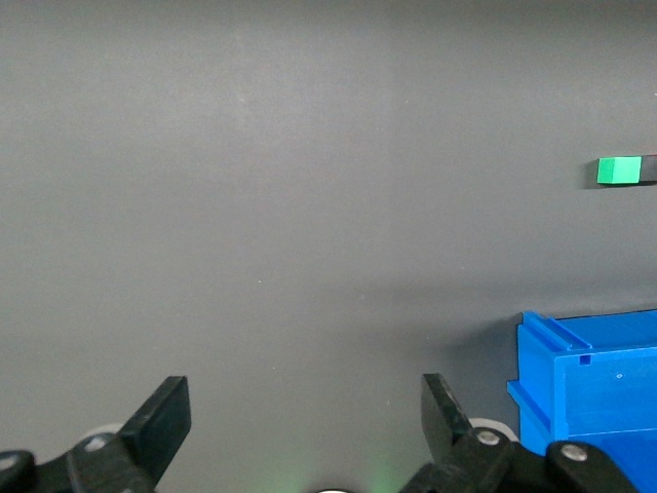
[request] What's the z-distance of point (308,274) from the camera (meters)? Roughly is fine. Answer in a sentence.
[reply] Looking through the camera, point (308,274) is about 0.61 meters away.
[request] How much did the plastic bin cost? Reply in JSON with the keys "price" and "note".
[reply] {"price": null, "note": "The photo can't show what the bin cost."}
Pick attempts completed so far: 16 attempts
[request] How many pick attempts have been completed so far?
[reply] 16 attempts
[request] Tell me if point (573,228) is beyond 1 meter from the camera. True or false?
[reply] false
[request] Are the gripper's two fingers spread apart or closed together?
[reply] Spread apart
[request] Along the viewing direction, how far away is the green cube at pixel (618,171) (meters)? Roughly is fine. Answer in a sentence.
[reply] As far as I can tell, the green cube at pixel (618,171) is 0.53 meters from the camera.
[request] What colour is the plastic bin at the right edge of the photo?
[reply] The plastic bin is blue.
